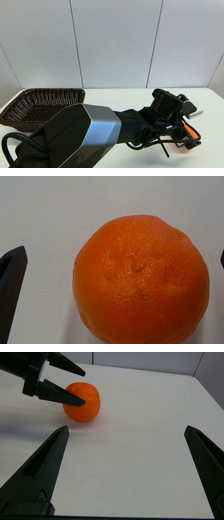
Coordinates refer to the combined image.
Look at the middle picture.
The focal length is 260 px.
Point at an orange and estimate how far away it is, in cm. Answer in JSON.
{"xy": [140, 285], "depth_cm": 11.2}
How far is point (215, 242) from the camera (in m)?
0.192
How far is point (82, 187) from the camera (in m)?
0.229
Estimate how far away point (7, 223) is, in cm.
22.6
